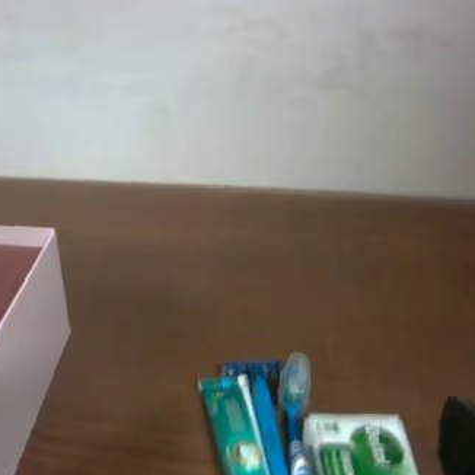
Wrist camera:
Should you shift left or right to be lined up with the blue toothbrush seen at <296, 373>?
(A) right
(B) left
A
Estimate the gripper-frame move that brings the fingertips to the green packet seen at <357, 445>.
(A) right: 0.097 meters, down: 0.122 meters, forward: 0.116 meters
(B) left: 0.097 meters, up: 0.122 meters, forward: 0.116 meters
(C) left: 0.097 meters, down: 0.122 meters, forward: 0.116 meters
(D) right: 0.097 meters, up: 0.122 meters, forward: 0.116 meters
A
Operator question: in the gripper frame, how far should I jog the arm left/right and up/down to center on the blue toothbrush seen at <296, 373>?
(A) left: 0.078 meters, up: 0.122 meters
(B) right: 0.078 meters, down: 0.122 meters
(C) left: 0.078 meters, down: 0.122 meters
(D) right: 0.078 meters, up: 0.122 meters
B
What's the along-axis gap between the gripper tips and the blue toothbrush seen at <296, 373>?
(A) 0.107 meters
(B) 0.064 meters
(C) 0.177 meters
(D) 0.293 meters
C
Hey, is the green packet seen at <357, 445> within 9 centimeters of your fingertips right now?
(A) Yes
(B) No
B
